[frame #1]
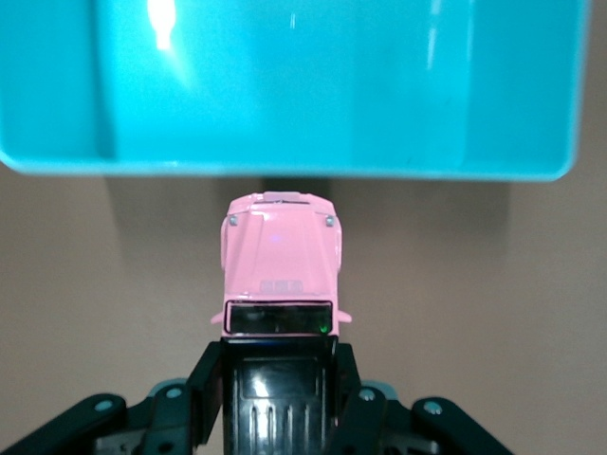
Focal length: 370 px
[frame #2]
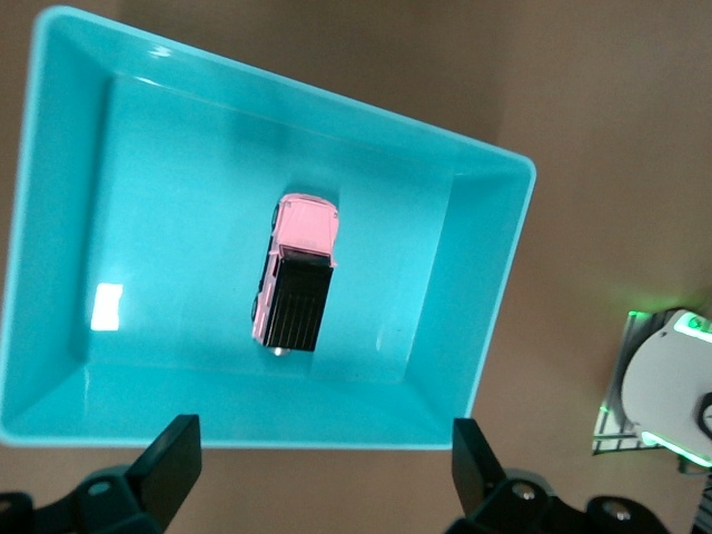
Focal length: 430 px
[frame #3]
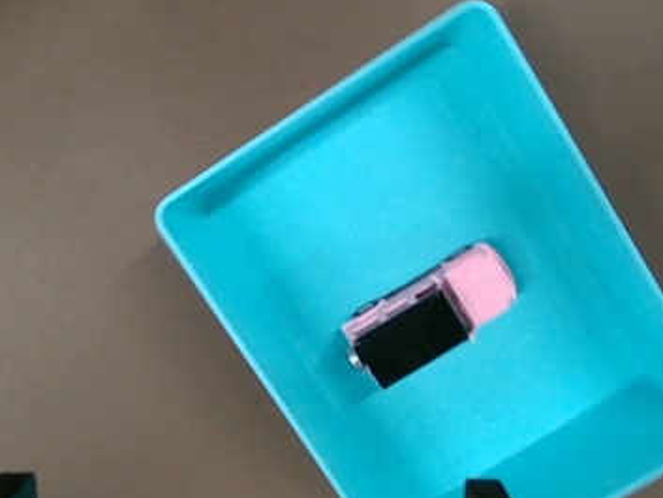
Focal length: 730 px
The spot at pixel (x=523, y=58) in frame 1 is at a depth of 26 cm.
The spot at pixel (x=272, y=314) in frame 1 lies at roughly 15 cm from the camera.
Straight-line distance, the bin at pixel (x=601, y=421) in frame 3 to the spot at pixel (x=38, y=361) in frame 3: 43 cm.
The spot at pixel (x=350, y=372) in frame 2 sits 42 cm from the camera.
